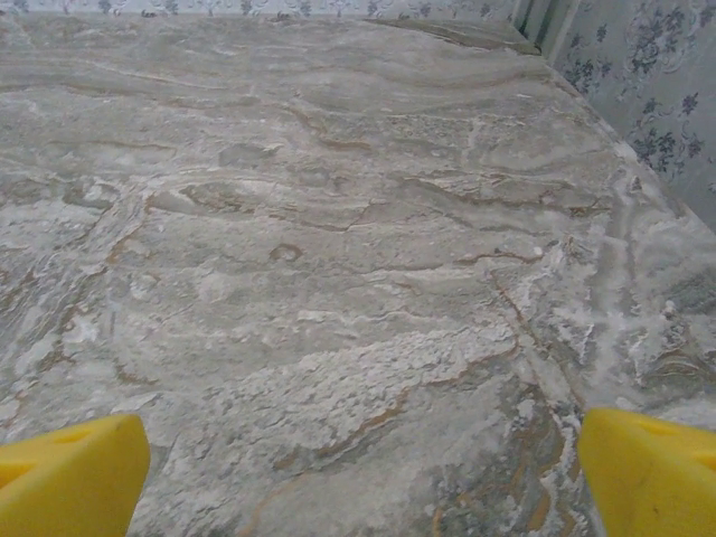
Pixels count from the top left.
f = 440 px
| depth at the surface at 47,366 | 15.9 centimeters. |
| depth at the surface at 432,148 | 26.8 centimeters. |
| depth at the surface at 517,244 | 22.1 centimeters. |
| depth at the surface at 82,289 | 18.2 centimeters. |
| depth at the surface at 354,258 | 20.5 centimeters. |
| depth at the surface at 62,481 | 6.9 centimeters. |
